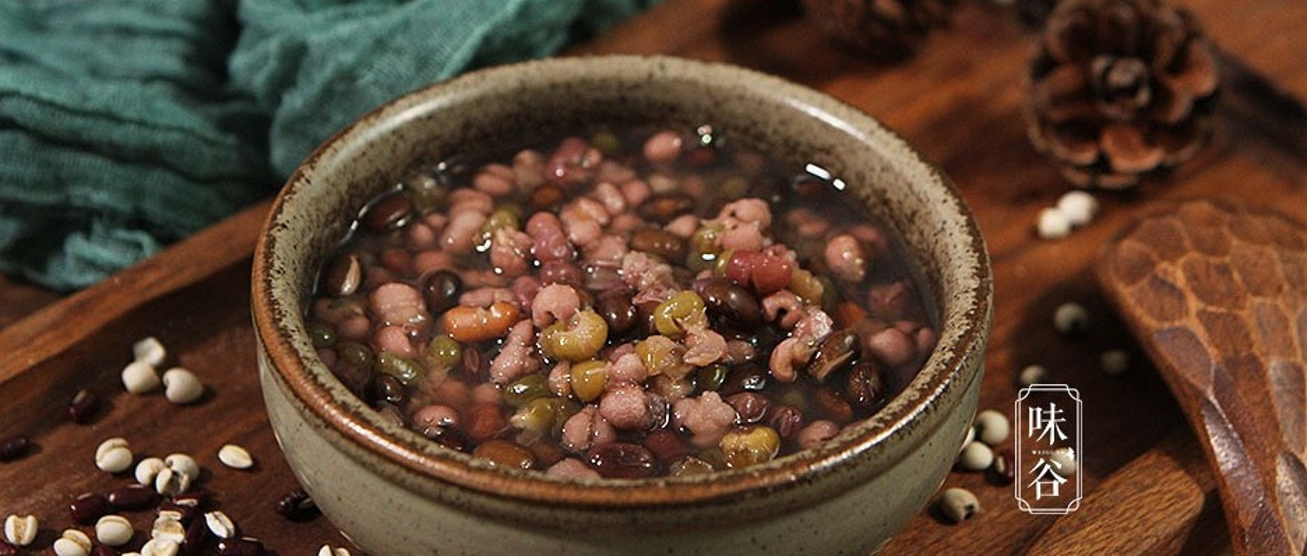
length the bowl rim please 12.9cm.
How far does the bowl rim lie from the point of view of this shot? About 39.0cm.
